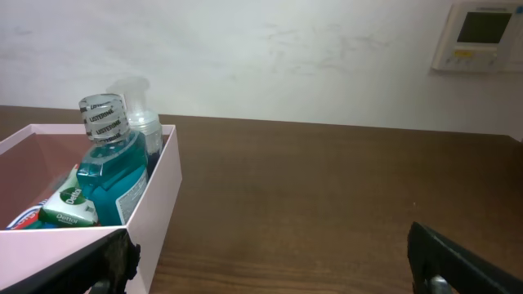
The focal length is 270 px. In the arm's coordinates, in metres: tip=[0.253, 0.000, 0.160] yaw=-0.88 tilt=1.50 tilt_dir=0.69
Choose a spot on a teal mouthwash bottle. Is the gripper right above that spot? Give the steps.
Teal mouthwash bottle: pixel (111, 175)
Going straight down, the gripper lands: below the picture
Gap right in the picture ≈ -0.122 m
Gap up in the picture ≈ 0.113 m
Picture right, in the arm's axes = (cos(yaw), sin(yaw)) = (cos(-0.88), sin(-0.88)) = (0.637, -0.771)
Picture up, in the arm's axes = (-sin(yaw), cos(yaw)) = (0.771, 0.637)
Move = gap right × picture right + gap up × picture up = -0.122 × (0.637, -0.771) + 0.113 × (0.771, 0.637) = (0.009, 0.166) m
Goal = tip + move = (0.253, 0.000) + (0.009, 0.166) = (0.262, 0.166) m
Distance to move = √(0.009² + 0.166²) = 0.166 m
Lined up (within 0.02 m)? 0.166 ≥ 0.02, so no
